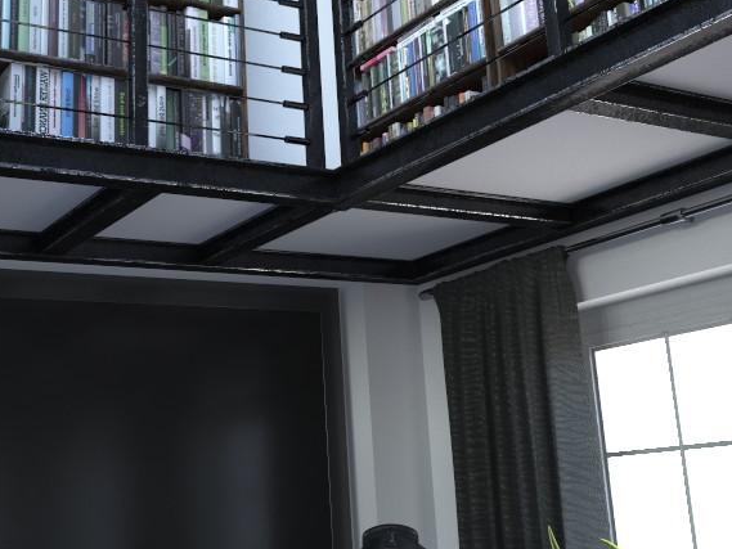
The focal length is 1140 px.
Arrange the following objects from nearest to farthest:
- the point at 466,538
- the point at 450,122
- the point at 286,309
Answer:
the point at 450,122 < the point at 466,538 < the point at 286,309

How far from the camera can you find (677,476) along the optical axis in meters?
3.48

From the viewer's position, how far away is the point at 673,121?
2.63 m

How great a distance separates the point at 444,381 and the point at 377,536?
3.46 ft

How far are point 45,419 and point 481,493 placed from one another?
1.43 meters

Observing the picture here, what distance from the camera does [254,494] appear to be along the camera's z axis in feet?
13.1

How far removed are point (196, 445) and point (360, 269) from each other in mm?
866

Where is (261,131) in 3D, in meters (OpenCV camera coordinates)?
(-0.38, -0.52, 4.14)

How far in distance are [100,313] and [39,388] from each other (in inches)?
12.6

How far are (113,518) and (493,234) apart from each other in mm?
1559

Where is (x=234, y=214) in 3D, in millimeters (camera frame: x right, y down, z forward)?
(-400, -185, 3466)

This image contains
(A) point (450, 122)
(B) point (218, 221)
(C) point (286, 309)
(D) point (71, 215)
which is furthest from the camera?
(C) point (286, 309)

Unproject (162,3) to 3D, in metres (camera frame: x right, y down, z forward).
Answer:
(-0.68, -0.90, 3.74)

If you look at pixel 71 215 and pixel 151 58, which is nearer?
pixel 71 215

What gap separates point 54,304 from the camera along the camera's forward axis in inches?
146

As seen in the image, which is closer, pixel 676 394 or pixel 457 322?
pixel 676 394

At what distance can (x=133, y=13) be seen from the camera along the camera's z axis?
9.51ft

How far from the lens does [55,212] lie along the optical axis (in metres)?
3.32

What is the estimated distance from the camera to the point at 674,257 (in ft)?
10.9

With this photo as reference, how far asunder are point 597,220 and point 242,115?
3.99ft

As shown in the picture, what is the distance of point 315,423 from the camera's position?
4169 mm

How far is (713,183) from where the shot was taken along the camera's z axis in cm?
316

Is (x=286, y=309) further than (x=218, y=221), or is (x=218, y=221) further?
(x=286, y=309)
